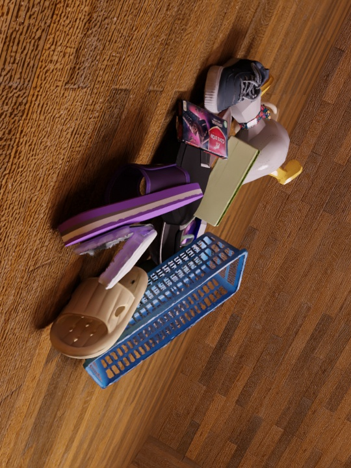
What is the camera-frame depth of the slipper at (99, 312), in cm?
98.0
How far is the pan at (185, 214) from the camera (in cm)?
116.2
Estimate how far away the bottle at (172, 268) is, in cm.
135.9
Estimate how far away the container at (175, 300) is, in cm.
117.6
